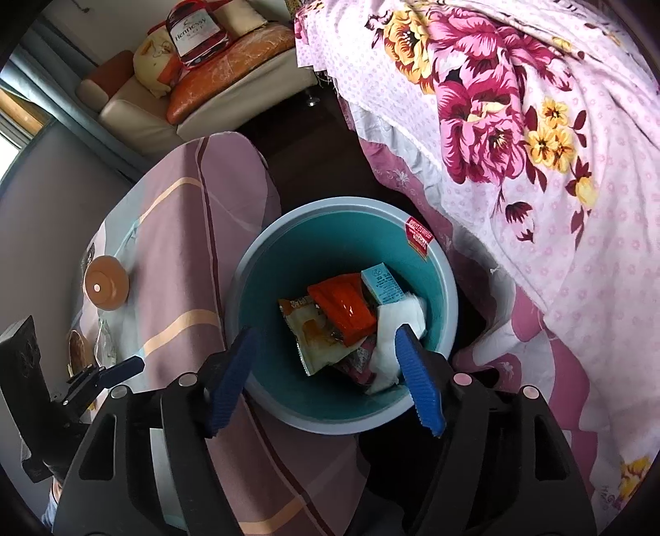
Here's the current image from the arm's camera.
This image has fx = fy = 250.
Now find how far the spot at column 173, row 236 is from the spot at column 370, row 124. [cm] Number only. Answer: 36.8
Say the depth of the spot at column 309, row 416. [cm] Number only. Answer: 20.3
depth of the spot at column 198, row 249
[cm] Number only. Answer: 26.3
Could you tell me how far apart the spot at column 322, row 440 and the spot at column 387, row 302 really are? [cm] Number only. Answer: 19.9
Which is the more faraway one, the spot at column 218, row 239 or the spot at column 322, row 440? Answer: spot at column 218, row 239
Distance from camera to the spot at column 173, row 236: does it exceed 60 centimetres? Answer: nope
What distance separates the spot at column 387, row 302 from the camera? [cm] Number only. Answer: 32.9
